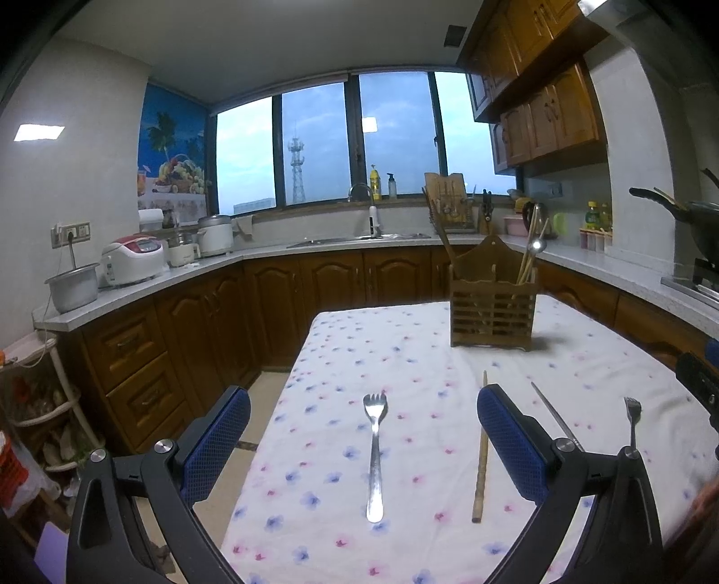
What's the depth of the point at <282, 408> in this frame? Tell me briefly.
The point at <282, 408> sits 32.0 centimetres from the camera.
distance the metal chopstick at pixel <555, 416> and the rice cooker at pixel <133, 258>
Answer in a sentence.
distance from the metal chopstick at pixel <555, 416> to the rice cooker at pixel <133, 258> is roughly 131.4 centimetres
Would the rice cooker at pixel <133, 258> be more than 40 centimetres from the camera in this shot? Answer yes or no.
yes
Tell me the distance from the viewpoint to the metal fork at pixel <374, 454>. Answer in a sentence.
From where the picture was taken, the metal fork at pixel <374, 454> is about 24.1 centimetres away.
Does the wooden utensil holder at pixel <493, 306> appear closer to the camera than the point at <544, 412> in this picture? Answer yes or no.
no
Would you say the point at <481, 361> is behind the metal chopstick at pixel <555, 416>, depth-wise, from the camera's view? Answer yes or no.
yes
